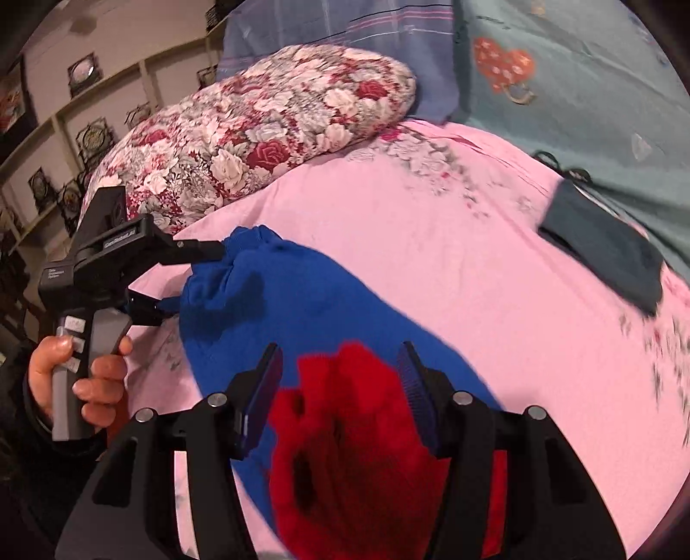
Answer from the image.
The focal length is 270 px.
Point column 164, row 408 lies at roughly 18.6 cm from the camera.
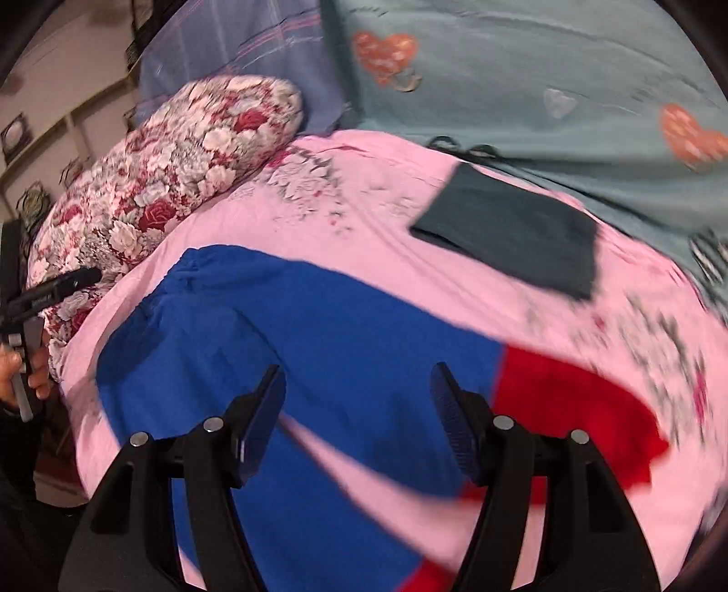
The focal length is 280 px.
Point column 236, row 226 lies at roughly 41.7 cm from the camera.
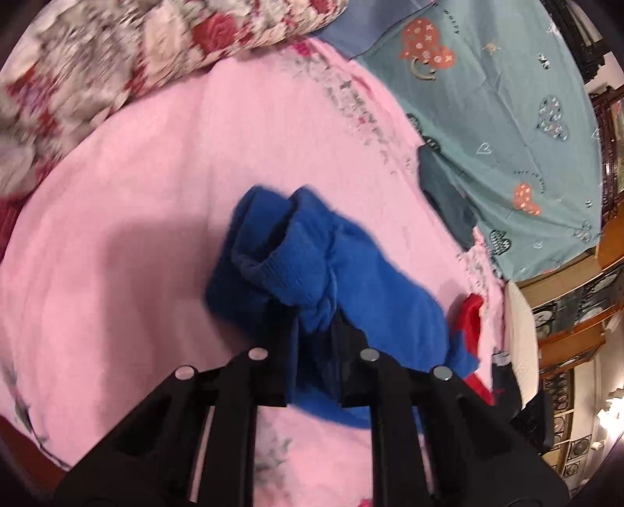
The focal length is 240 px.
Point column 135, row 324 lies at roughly 10.0 cm from the camera.
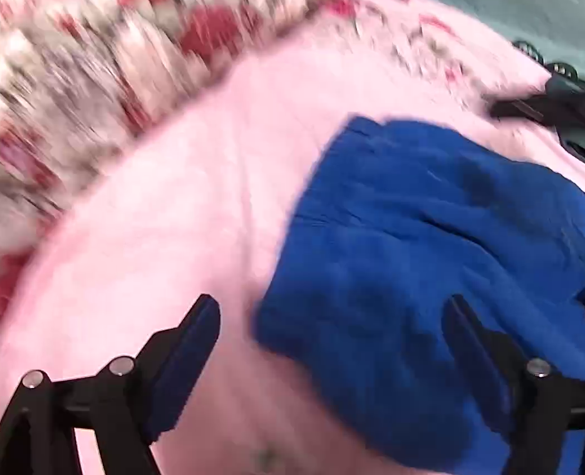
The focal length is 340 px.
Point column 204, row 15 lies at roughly 23.6 cm from the camera.
